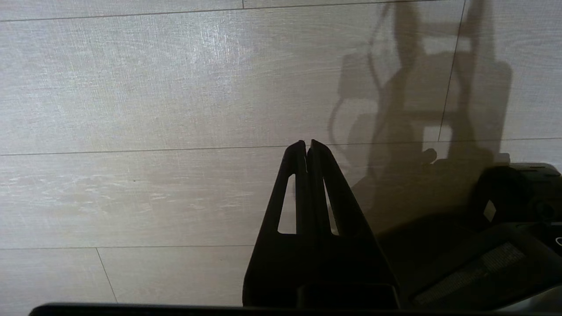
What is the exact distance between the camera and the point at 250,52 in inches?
15.76

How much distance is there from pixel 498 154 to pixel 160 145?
53.7 cm

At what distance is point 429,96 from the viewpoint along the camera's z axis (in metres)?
0.418

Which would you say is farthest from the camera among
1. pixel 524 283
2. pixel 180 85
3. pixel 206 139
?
pixel 206 139

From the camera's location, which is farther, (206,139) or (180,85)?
(206,139)

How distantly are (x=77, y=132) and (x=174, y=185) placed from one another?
172 millimetres

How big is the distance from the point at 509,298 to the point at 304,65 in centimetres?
34.4

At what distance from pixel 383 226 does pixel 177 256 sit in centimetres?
39.2

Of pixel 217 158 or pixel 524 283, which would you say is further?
pixel 217 158

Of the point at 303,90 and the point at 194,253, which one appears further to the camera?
the point at 194,253

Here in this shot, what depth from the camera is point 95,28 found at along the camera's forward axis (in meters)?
0.393

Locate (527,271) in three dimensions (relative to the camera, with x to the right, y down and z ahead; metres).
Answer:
(0.219, 0.100, 0.256)

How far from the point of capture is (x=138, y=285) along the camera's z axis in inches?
23.39

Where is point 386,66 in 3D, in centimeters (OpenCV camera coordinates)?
(14.6, -13.2, 40.3)

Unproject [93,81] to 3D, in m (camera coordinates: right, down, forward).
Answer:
(-0.280, -0.117, 0.423)

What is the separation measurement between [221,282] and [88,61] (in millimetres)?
454

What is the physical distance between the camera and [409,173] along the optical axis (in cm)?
46.8

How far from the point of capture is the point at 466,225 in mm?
466

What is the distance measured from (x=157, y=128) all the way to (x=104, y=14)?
16.7 cm

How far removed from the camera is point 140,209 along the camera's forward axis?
0.513 m

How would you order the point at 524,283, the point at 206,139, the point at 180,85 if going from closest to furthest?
the point at 524,283 → the point at 180,85 → the point at 206,139

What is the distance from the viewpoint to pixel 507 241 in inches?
11.34

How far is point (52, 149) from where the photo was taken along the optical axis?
1.547 ft
